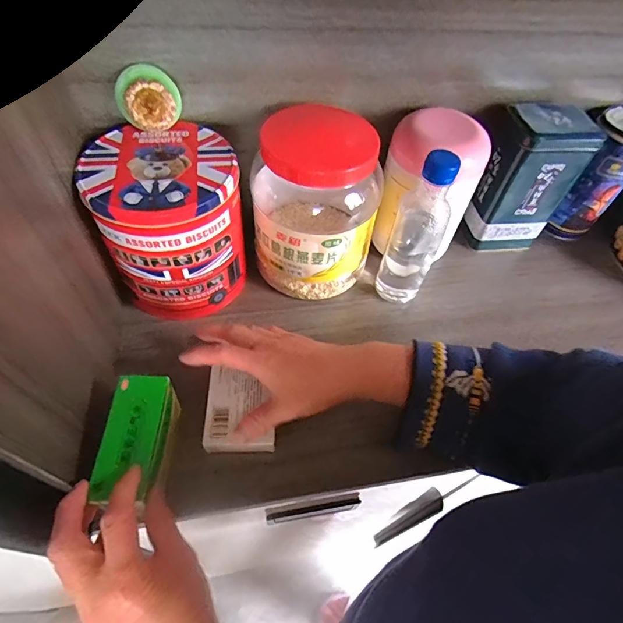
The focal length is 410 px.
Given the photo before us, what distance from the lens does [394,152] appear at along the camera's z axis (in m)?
0.45

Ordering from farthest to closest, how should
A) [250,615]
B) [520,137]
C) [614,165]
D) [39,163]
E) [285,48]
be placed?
[250,615]
[614,165]
[520,137]
[285,48]
[39,163]

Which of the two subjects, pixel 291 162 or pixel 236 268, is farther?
pixel 236 268

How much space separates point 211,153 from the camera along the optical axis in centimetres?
40.6

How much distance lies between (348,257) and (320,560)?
1.00 meters

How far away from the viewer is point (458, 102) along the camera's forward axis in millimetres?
480

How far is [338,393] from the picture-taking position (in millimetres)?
359

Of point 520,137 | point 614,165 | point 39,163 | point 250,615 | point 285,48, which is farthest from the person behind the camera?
point 250,615

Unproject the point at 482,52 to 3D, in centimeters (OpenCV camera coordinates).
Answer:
(18.5, -28.0, 43.9)

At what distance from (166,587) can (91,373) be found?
0.19 meters

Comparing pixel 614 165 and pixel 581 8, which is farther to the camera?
pixel 614 165

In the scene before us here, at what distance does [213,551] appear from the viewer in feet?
3.58

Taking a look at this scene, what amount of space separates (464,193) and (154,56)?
35.6 centimetres

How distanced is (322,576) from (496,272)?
0.98 m

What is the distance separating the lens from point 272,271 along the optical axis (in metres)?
0.49

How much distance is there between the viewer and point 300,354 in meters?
0.37

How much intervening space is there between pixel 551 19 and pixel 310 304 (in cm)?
40.1

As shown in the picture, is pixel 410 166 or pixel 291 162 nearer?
pixel 291 162

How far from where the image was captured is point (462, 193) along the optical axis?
0.48 m

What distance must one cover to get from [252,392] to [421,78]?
0.38m

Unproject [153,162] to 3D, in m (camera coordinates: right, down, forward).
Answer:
(-0.152, -0.144, 0.391)

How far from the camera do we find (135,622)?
25.5cm

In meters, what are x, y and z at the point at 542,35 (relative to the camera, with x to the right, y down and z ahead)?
(0.250, -0.299, 0.440)
